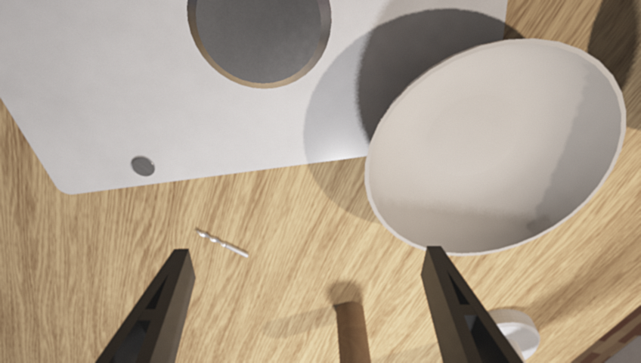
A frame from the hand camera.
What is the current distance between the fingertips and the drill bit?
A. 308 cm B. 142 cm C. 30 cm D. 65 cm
C.

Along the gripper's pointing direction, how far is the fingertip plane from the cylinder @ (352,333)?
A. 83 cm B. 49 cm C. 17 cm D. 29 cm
C.

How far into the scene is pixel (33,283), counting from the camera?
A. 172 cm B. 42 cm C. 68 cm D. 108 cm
B.

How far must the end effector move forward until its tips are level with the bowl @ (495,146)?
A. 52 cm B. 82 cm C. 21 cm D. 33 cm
C.

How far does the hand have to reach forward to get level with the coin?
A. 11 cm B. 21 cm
B.

